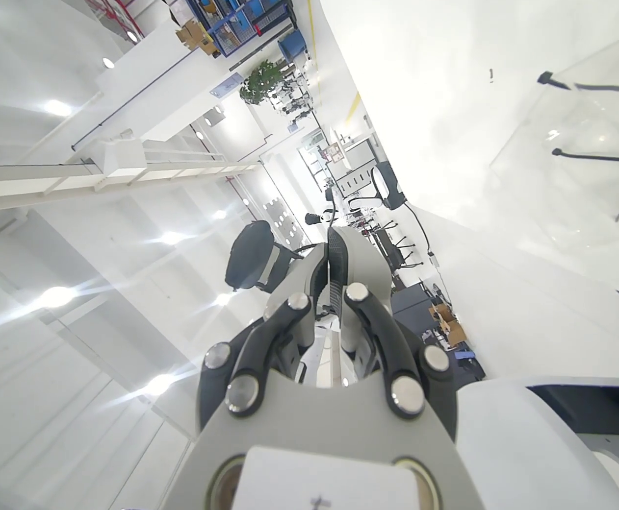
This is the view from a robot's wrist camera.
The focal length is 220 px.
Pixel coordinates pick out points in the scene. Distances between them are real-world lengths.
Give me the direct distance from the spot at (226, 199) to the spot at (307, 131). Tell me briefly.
3.26 m or so.

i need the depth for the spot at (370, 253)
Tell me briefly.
Roughly 0.10 m.

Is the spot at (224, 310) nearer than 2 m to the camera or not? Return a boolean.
False

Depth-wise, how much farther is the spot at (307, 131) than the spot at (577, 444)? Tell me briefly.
About 5.87 m further away.

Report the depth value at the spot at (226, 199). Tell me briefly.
About 7.02 m.

